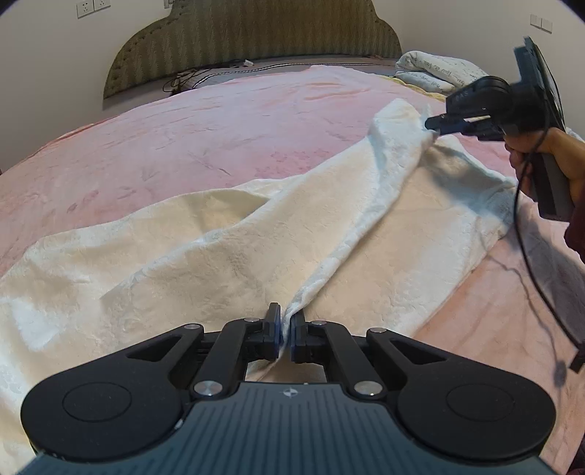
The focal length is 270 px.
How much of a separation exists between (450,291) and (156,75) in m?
1.449

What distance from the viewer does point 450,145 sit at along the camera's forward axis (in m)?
0.327

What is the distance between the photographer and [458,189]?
0.268 meters

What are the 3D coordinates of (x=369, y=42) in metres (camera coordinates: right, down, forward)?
(0.583, -1.472, 1.516)

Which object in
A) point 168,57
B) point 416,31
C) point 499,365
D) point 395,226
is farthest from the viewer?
point 416,31

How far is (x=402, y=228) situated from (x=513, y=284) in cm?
12.1

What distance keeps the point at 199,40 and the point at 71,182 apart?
3.909 feet

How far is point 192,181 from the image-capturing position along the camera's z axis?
0.283 meters

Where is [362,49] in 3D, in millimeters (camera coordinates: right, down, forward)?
(522, -1403, 1532)

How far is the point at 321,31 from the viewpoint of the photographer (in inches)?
51.70

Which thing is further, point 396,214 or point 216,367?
point 396,214

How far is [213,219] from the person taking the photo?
22.7cm

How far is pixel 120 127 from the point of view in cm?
44.7

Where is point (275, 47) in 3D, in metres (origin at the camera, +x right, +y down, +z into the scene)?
(-0.083, -1.135, 1.261)

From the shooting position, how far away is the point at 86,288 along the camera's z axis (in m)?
0.162

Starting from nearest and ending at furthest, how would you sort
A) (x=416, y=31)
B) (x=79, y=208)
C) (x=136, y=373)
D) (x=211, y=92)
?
(x=136, y=373) < (x=79, y=208) < (x=211, y=92) < (x=416, y=31)

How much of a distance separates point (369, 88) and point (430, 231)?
1.739ft

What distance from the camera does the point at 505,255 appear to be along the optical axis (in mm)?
204

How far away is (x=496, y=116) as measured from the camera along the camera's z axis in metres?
0.198

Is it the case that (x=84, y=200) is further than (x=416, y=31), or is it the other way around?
(x=416, y=31)

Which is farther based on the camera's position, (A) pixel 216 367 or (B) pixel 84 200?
(B) pixel 84 200

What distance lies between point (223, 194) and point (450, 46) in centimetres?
215.8

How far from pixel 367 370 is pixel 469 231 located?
0.216m
